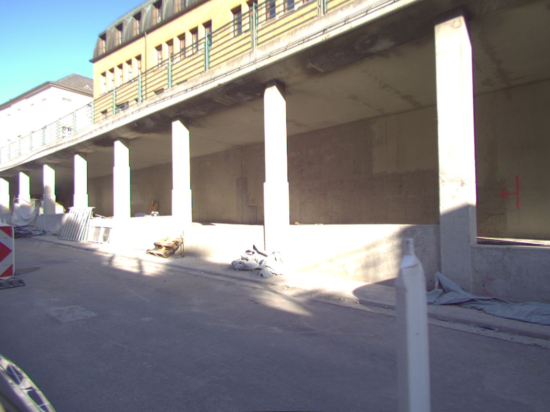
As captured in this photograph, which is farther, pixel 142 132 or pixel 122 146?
pixel 122 146

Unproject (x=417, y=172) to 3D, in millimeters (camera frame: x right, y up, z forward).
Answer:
(4468, 1025, 10563)

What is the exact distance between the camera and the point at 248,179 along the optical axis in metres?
15.7

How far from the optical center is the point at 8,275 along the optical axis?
7118 millimetres

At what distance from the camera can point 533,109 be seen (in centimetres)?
857

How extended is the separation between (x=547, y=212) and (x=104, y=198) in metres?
25.4

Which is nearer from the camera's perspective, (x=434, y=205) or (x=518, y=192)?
(x=518, y=192)

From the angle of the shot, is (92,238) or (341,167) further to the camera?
(92,238)

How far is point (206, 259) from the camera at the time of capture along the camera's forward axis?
9.89m

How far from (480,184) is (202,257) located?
8134 mm

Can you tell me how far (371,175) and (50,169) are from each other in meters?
17.4

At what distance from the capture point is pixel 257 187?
1531cm

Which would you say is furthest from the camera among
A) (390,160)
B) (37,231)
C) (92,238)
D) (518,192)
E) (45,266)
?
(37,231)

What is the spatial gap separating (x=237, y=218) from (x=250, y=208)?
101 centimetres

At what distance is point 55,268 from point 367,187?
31.2ft

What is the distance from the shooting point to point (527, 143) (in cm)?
866

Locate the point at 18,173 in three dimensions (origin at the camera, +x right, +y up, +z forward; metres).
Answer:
(-16.21, 2.02, 22.34)

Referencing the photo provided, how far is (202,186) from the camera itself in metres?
17.9

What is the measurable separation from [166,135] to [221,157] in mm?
3553

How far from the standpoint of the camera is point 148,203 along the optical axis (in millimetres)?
21443

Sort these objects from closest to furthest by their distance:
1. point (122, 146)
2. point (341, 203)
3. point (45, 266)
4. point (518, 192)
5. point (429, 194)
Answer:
point (518, 192) → point (45, 266) → point (429, 194) → point (341, 203) → point (122, 146)

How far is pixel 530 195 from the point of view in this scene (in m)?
8.59

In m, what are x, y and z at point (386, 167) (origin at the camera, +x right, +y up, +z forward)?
(3.71, 1.25, 11.29)
